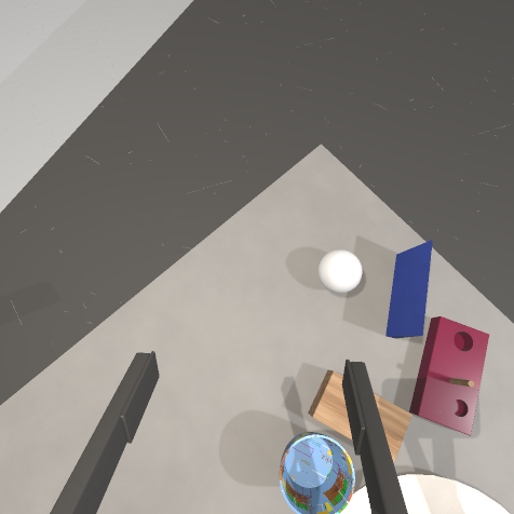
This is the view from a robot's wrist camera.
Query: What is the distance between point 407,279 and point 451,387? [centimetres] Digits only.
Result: 9.8
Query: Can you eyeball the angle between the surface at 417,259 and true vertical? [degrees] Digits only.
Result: 10
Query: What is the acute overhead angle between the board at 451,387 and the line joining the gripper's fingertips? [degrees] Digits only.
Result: 72
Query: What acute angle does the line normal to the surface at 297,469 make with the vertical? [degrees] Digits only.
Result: 0
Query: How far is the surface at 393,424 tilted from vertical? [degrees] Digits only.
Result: 90
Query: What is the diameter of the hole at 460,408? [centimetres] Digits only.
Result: 1.4
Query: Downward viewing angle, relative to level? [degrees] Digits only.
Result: 74
